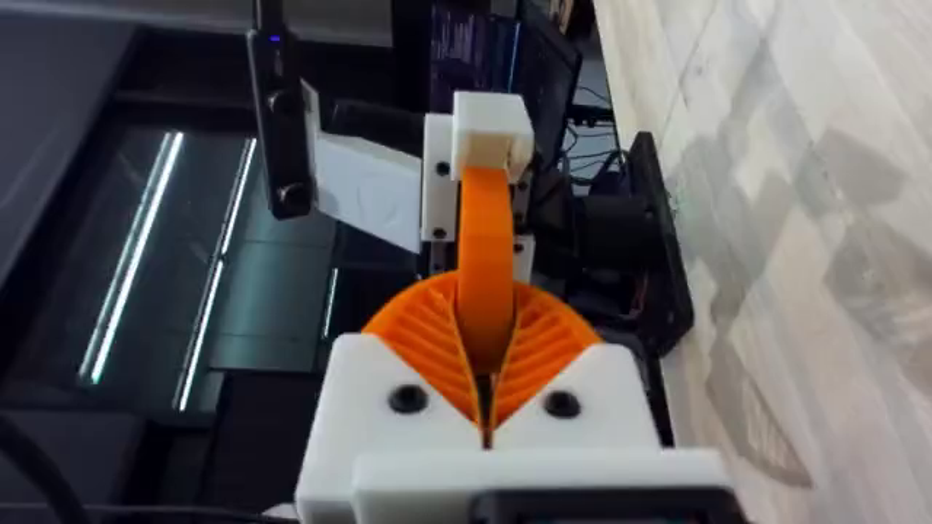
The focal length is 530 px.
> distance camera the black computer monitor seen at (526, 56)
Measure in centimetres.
104.5 cm
